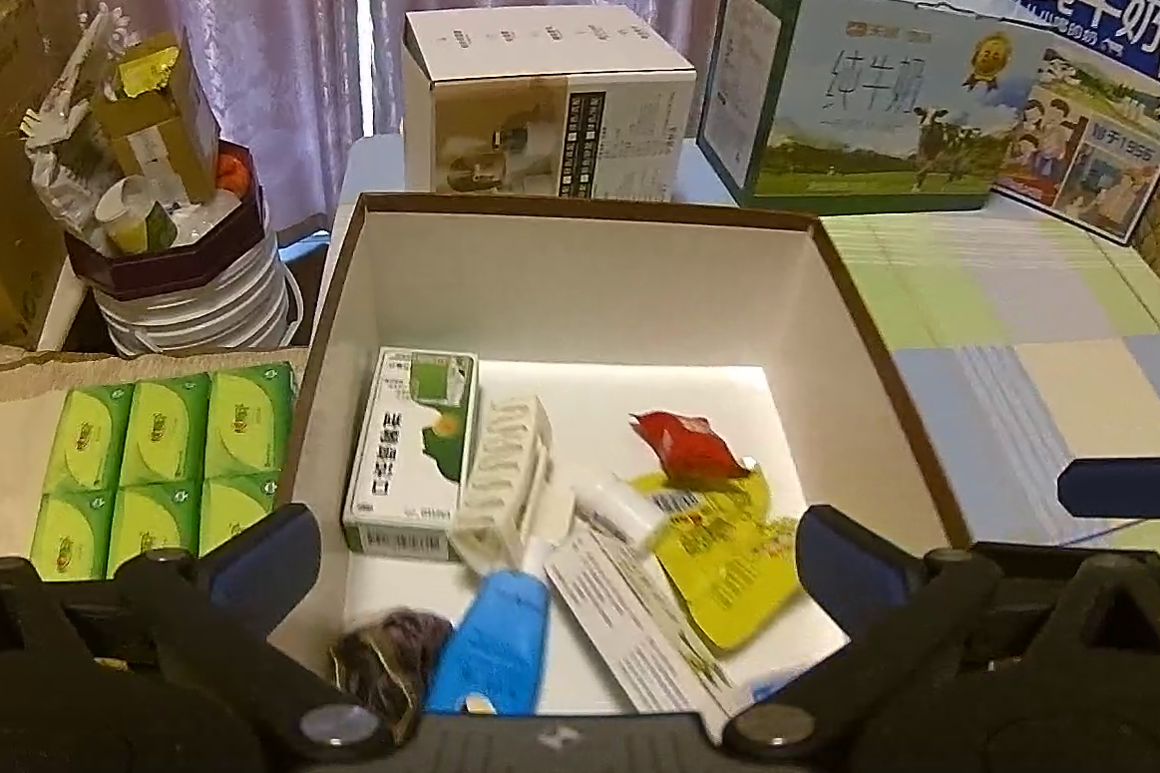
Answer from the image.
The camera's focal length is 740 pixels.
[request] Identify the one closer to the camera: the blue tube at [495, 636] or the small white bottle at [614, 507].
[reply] blue tube
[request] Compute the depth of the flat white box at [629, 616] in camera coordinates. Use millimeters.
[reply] 269
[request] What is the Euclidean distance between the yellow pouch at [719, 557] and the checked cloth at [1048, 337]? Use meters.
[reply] 0.361
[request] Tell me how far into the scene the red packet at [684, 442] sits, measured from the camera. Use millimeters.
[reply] 357
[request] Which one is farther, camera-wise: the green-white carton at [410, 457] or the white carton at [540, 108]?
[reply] white carton
